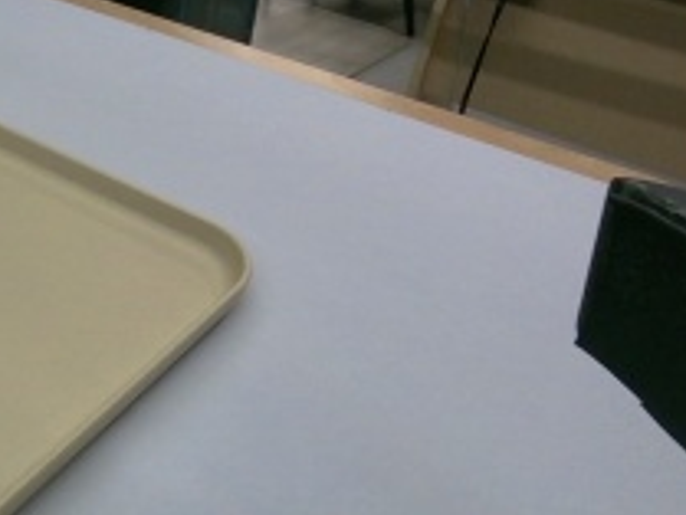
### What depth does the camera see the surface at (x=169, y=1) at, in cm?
157.6 centimetres

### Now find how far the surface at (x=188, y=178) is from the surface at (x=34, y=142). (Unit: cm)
7.8 centimetres

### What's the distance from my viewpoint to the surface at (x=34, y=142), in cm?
31.5 centimetres

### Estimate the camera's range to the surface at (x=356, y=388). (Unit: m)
0.256 metres

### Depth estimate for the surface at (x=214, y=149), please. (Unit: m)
0.387 metres

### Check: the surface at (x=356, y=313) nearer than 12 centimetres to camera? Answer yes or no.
no

